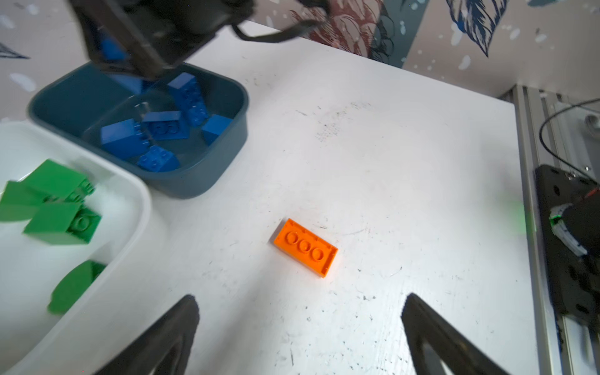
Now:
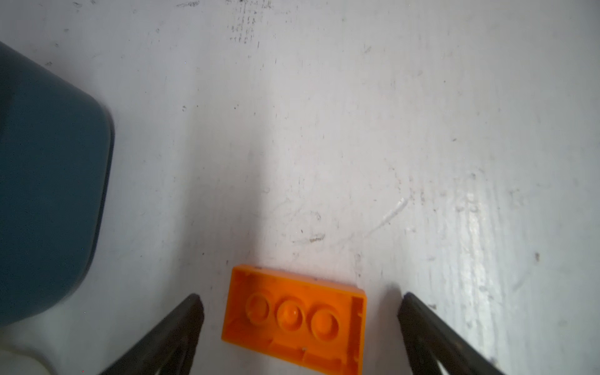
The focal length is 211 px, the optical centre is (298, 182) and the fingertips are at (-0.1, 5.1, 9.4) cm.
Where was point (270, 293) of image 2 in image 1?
[300, 234]
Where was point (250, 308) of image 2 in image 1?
[289, 236]
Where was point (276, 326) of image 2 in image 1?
[297, 247]
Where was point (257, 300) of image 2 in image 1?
[293, 234]
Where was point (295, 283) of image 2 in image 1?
[311, 235]
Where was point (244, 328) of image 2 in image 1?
[284, 242]
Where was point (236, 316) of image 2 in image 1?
[282, 236]
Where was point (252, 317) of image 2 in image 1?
[289, 240]
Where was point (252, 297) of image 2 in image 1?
[292, 232]
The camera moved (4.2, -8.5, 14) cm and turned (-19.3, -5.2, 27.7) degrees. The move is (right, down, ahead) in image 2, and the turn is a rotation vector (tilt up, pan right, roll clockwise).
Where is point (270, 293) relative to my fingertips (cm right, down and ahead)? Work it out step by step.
Same point in image 1: (300, 234)
Lens distortion: small
Corrected for the turn = (300, 234) rotated by (19.3, 5.2, -27.7) degrees = (325, 153)
Disparity in y = 153 − 293 = -140 px
Pixels from centre = 153 − 182 = -29 px
Depth = (focal length × move down − pixels from centre × move ahead) ÷ disparity = (211 × (-8.5) − (-29) × 14) ÷ (-140) = (-1793.5 − (-406)) ÷ (-140) = -1387.5 ÷ (-140) = 9.9 cm
Right of the camera ≈ -1.3 cm
Down from the camera ≈ 4.9 cm
From the fingertips = (right, down, depth) − fingertips = (-1.3, 4.9, 9.9) − (-0.1, 5.1, 9.4) = (-1.2, -0.2, 0.5) cm
Would the fingertips close on that exact spot? maybe
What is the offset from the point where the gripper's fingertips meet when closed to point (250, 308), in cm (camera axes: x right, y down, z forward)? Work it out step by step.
Same point in image 1: (289, 236)
Lens distortion: small
Corrected for the turn = (289, 236) rotated by (19.3, 5.2, -27.7) degrees = (316, 160)
Disparity in y = 160 − 308 = -148 px
Pixels from centre = 160 − 182 = -22 px
Depth = (focal length × move down − pixels from centre × move ahead) ÷ disparity = (211 × (-8.5) − (-22) × 14) ÷ (-148) = (-1793.5 − (-308)) ÷ (-148) = -1485.5 ÷ (-148) = 10.0 cm
Right of the camera ≈ -2.3 cm
Down from the camera ≈ 5.6 cm
From the fingertips = (right, down, depth) − fingertips = (-2.3, 5.6, 10.0) − (-0.1, 5.1, 9.4) = (-2.2, 0.5, 0.6) cm
Would the fingertips close on that exact spot? maybe
